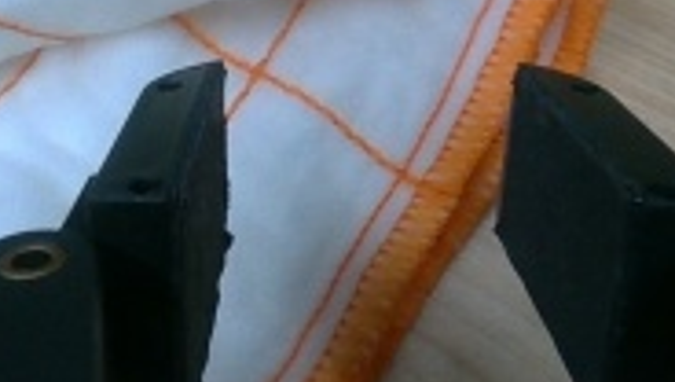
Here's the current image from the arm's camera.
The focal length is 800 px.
The point at (526, 236) has a depth from the camera of 9.9 centimeters.
The point at (16, 75) has a depth from the camera of 15.5 centimeters.
The point at (302, 306) has a depth from the camera of 13.6 centimeters.
The point at (640, 112) has a depth from the camera of 15.6 centimeters.
